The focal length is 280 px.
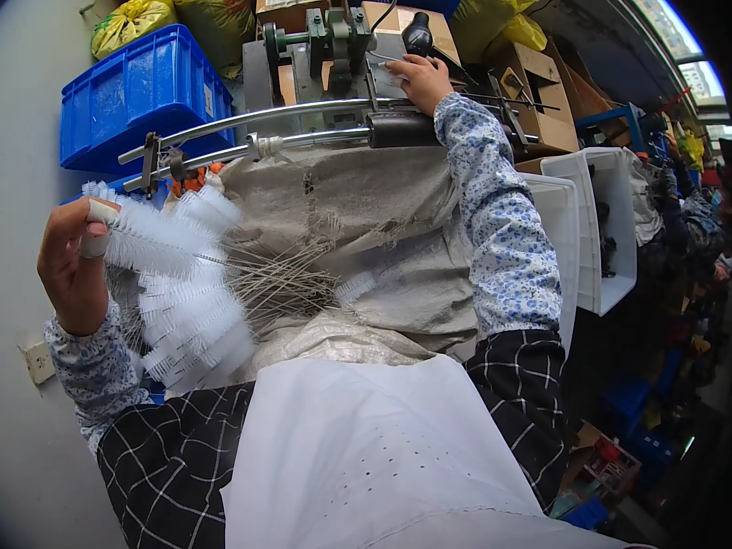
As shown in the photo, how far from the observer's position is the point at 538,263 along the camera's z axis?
249mm

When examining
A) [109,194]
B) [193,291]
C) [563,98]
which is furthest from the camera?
[563,98]

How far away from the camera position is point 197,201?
11.49 inches

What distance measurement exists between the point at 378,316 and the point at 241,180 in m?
0.31

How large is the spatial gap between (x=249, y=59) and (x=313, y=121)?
0.20 metres

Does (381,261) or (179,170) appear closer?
(179,170)

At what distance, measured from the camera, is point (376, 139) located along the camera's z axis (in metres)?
0.32

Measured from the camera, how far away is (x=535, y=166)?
2.895 feet

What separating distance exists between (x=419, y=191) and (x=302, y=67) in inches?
11.81

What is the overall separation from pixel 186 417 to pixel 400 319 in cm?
35.2

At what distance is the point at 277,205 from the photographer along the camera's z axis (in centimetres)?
42.3

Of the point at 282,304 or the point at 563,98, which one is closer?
the point at 282,304

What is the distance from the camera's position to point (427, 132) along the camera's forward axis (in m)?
0.33

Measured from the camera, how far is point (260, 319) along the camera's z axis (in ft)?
1.40

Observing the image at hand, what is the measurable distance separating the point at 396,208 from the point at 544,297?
29.2cm

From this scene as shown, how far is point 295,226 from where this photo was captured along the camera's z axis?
430mm

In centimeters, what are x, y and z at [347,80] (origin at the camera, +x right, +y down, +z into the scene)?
(-2.1, -30.4, 36.3)

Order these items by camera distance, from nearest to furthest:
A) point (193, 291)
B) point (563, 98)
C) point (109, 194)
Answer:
point (193, 291) → point (109, 194) → point (563, 98)

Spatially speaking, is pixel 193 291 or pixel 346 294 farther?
pixel 346 294

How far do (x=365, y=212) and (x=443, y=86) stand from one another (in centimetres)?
24.2

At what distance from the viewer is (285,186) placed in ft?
1.37

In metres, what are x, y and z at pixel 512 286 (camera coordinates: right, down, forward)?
(0.147, 0.012, 0.254)

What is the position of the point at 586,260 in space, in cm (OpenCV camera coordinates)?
(79.2, -5.4, 77.2)
